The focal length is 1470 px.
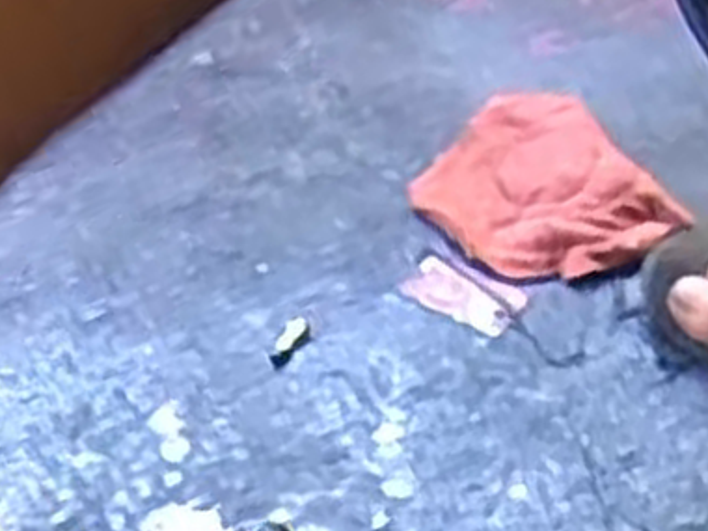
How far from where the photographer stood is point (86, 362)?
0.840 meters

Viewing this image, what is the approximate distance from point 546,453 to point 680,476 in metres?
0.071

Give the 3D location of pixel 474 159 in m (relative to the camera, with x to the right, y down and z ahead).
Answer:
(0.077, -0.067, 0.946)

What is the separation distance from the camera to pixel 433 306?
862 mm

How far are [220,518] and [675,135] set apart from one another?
0.413 metres

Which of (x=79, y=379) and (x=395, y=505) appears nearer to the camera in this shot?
(x=395, y=505)

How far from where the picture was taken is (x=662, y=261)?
33.58 inches

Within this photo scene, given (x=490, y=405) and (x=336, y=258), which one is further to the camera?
(x=336, y=258)

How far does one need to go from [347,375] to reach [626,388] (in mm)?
156

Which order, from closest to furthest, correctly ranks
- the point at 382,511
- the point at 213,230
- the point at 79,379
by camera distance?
1. the point at 382,511
2. the point at 79,379
3. the point at 213,230

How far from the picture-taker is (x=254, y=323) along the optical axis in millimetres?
861

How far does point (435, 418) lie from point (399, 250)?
0.138 m

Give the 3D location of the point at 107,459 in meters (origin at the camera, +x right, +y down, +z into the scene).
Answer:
(-0.133, 0.104, 0.788)

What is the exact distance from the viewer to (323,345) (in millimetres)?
838

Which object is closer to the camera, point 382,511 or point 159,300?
point 382,511

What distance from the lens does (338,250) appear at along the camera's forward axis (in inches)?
35.49

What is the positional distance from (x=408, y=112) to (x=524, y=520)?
0.351 metres

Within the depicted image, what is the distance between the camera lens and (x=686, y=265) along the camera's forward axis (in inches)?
33.15

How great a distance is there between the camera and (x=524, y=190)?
0.908 m

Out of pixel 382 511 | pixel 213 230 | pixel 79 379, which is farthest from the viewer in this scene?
pixel 213 230

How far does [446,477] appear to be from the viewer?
764mm

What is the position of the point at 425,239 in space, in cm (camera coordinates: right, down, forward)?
(4.4, -1.6, 89.8)

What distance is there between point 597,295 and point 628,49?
248 millimetres
